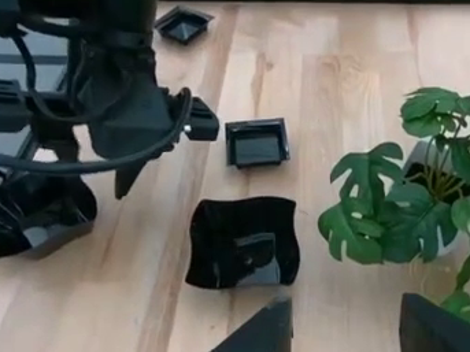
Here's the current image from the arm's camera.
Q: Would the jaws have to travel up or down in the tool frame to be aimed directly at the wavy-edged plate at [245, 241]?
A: down
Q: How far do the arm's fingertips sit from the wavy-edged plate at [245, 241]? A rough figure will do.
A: 27 centimeters
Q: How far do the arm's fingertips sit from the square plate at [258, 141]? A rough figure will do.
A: 38 centimeters
